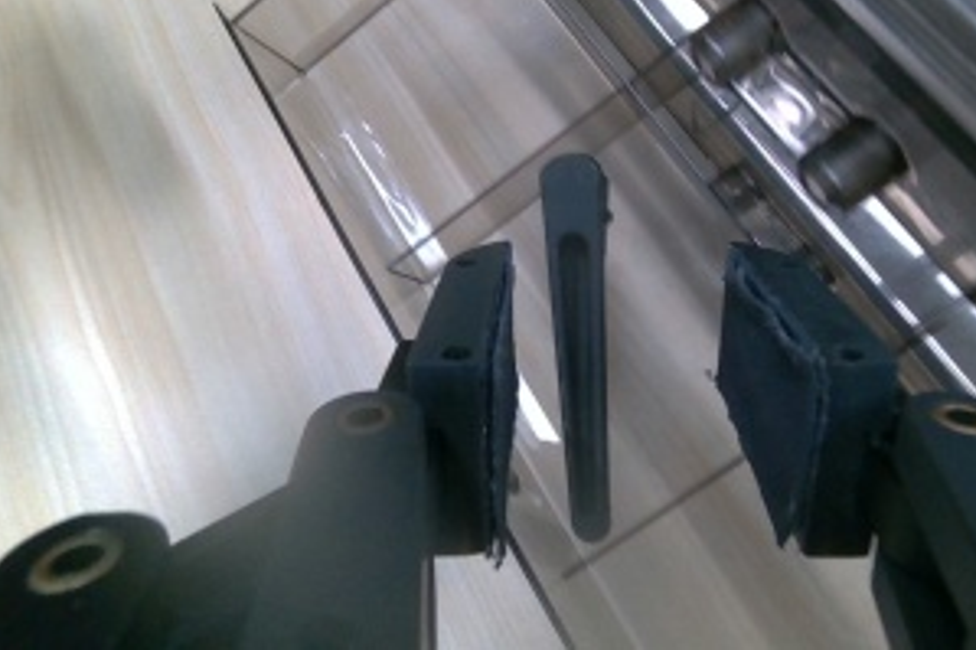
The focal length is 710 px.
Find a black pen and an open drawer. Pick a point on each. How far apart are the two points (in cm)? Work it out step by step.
Black pen: at (579, 341), depth ≈ 13.3 cm
Open drawer: at (357, 125), depth ≈ 22.0 cm
Offset across the image ≈ 8.7 cm
Depth offset = 22.0 − 13.3 = 8.7 cm
Straight-line distance = √(offset across the image² + depth offset²) = √(8.7² + 8.7²) = 12.3 cm
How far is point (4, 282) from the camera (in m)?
0.238
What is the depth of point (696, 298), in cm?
18.2
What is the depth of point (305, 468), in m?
0.065
